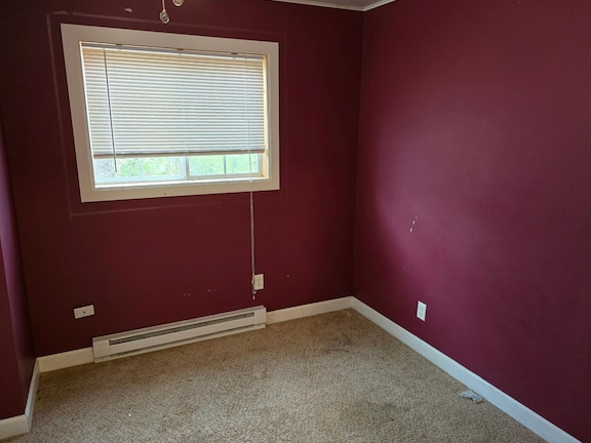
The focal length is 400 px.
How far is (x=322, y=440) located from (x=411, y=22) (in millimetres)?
2546

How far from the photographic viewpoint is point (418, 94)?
260cm

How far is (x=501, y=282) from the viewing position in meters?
2.18

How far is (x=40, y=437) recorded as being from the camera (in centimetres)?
200

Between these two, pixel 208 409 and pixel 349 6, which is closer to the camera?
pixel 208 409

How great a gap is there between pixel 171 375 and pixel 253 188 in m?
1.39

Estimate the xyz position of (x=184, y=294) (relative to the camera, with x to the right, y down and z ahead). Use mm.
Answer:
(-811, 534, 2867)

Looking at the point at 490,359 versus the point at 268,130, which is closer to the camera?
the point at 490,359

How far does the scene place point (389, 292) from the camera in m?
3.06

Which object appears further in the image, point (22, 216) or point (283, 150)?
point (283, 150)

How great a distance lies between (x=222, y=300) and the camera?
300 centimetres

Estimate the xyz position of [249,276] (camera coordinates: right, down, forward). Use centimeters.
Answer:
(-36, 43, 306)

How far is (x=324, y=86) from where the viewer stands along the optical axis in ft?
9.89

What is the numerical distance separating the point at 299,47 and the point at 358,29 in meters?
0.53

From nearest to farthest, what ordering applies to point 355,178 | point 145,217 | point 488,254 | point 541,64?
point 541,64
point 488,254
point 145,217
point 355,178

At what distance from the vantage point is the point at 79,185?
2.43 meters

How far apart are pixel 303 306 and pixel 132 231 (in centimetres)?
149

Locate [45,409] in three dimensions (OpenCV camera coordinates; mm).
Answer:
(-1398, 1053, 2192)

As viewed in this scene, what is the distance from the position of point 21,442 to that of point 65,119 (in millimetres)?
1759

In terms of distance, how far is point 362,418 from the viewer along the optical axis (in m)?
2.14

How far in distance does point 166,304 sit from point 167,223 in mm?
593

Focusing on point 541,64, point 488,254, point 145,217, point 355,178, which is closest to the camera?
point 541,64

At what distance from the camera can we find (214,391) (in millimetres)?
2360
